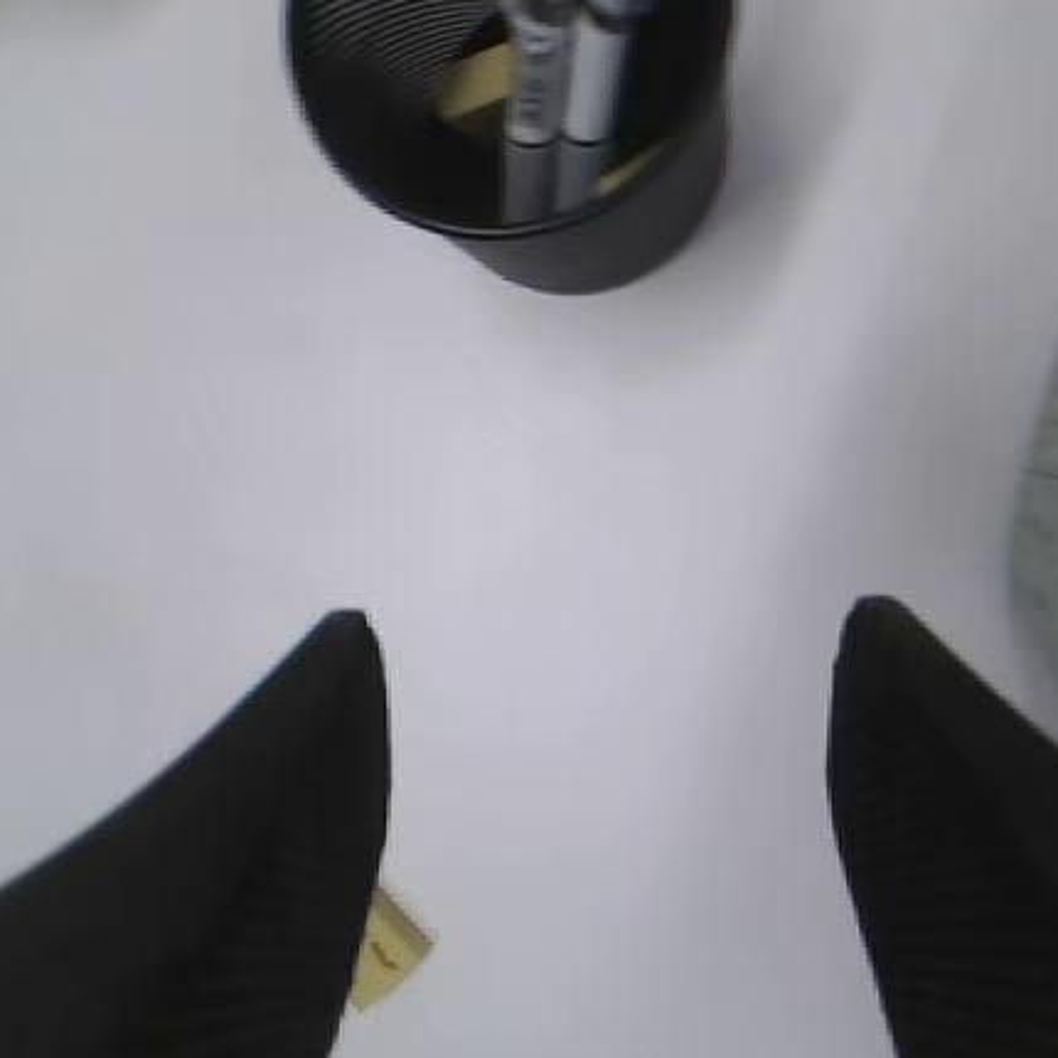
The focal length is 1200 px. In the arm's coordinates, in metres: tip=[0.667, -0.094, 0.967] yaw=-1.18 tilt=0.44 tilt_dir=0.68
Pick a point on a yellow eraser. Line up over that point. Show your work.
Yellow eraser: pixel (399, 946)
Spot straight below the gripper: (695, 545)
Gap right in the image: about -0.073 m
Gap up in the image: about -0.099 m
Image right, in the arm's axes = (cos(yaw), sin(yaw)) = (cos(-1.18), sin(-1.18)) = (0.381, -0.925)
Image up, in the arm's axes = (-sin(yaw), cos(yaw)) = (0.925, 0.381)
Move = gap right * image right + gap up * image up = -0.073 * (0.381, -0.925) + (-0.099) * (0.925, 0.381) = (-0.119, 0.030) m
Target = tip + move = (0.667, -0.094) + (-0.119, 0.030) = (0.548, -0.064) m
Distance to move = sqrt((-0.119)^2 + 0.030^2) = 0.123 m
Lined up already (within 0.02 m)? 0.123 >= 0.02, so no
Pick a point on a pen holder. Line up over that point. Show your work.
Pen holder: pixel (399, 55)
Spot straight below the gripper: (695, 545)
Gap right in the image: about -0.061 m
Gap up in the image: about 0.109 m
Image right, in the arm's axes = (cos(yaw), sin(yaw)) = (cos(-1.18), sin(-1.18)) = (0.381, -0.925)
Image up, in the arm's axes = (-sin(yaw), cos(yaw)) = (0.925, 0.381)
Move = gap right * image right + gap up * image up = -0.061 * (0.381, -0.925) + 0.109 * (0.925, 0.381) = (0.078, 0.098) m
Target = tip + move = (0.667, -0.094) + (0.078, 0.098) = (0.745, 0.004) m
Distance to move = sqrt(0.078^2 + 0.098^2) = 0.125 m
Lined up already (within 0.02 m)? 0.125 >= 0.02, so no
